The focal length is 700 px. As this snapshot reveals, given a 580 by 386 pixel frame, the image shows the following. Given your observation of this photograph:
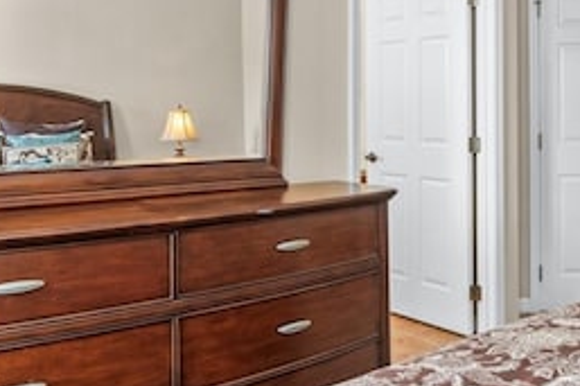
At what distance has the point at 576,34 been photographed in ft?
12.9

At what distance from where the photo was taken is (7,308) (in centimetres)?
191

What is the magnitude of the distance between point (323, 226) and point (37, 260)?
859 mm

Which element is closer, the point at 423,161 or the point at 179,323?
the point at 179,323

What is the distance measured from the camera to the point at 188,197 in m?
2.61

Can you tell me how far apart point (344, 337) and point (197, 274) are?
62cm

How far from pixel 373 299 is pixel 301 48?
1.09 meters

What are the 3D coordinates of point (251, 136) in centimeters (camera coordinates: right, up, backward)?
(-13, 22, -282)

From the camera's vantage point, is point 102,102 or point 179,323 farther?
point 102,102

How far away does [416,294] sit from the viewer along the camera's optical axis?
13.8 feet

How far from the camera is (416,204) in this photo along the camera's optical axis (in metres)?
4.10

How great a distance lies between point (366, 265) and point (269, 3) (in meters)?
1.11

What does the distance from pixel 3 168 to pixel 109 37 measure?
0.53 m

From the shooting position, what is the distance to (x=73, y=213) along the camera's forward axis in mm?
2255

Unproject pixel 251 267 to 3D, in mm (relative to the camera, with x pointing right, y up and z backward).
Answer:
(-99, -220, -2233)

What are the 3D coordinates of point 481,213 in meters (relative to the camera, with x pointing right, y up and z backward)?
(1.03, -0.11, -3.66)

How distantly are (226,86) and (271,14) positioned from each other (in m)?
0.35

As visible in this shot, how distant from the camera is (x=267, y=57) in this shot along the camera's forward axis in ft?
9.31

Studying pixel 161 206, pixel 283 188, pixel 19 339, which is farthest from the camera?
pixel 283 188

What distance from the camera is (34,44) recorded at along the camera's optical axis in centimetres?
239

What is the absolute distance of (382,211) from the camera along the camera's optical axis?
2548 millimetres

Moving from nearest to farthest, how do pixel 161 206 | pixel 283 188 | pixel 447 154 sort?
pixel 161 206, pixel 283 188, pixel 447 154
